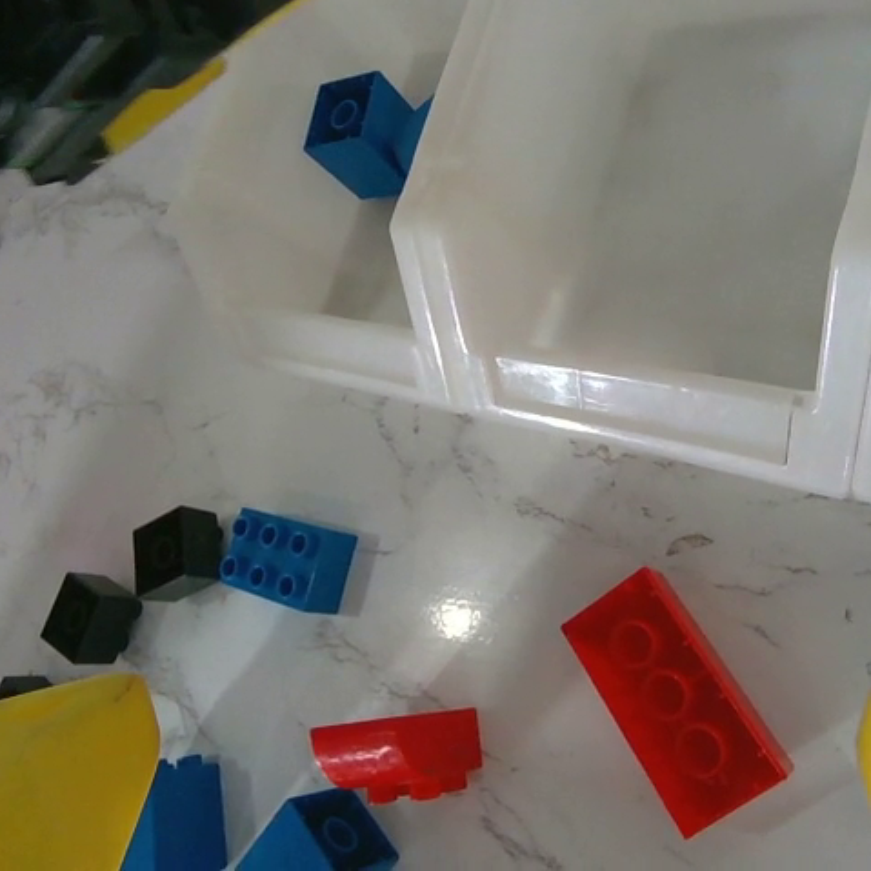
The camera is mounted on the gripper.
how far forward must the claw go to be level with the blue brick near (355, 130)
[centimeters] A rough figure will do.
roughly 24 centimeters

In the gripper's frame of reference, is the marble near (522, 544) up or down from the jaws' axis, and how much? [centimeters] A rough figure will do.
down by 7 centimeters

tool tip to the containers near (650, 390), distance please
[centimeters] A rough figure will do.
roughly 12 centimeters

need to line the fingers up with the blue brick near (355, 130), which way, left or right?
left

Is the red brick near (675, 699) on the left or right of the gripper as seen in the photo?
right

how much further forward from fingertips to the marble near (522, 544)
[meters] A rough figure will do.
roughly 0.14 meters

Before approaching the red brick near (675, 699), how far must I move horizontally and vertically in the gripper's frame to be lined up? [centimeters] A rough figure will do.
right by 5 centimeters; down by 7 centimeters

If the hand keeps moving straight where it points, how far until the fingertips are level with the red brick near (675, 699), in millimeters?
roughly 79 millimeters

